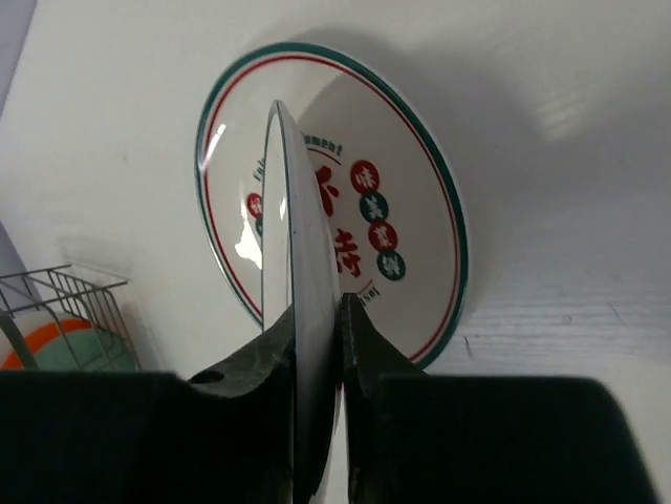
L/R of the plate at pixel <388, 186> w.r.t. gripper ... right
forward distance from the jaw tips along the gripper's pointing direction to the plate at pixel <388, 186> ... 0.054 m
